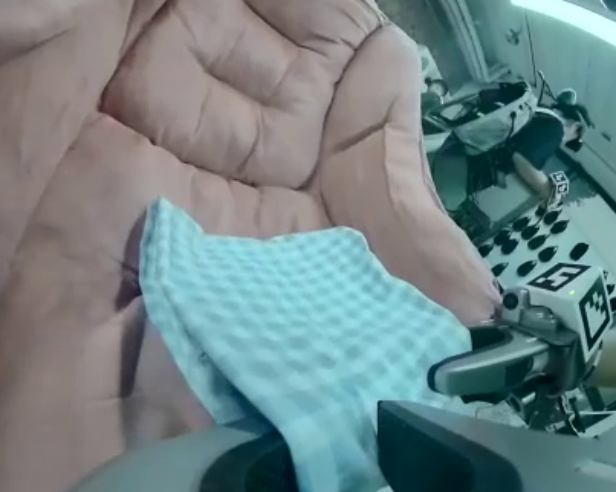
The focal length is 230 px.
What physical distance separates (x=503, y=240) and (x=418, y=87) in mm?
2915

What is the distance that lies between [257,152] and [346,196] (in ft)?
0.532

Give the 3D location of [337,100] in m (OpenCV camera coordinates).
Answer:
(0.047, -0.287, 0.428)

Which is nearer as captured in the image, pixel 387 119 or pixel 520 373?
pixel 520 373

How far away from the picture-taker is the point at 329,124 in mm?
433

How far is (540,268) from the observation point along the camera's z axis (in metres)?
1.891

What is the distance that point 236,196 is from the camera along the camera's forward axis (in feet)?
1.225

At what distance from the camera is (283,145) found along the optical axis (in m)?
0.399

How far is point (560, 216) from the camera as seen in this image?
6.054 feet

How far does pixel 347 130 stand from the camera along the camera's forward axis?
423mm

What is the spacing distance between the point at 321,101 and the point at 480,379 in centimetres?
47.2

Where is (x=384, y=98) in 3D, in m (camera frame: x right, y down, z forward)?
(0.136, -0.293, 0.411)

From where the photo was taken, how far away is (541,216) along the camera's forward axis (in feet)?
6.633

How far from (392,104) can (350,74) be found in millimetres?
107

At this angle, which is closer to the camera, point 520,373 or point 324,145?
point 520,373

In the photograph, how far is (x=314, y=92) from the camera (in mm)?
396

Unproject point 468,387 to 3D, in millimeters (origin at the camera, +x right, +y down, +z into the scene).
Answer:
(103, 91, 110)

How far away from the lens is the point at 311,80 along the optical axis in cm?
38.7

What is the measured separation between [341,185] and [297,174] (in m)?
0.086

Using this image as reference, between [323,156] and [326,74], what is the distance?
15.8 cm
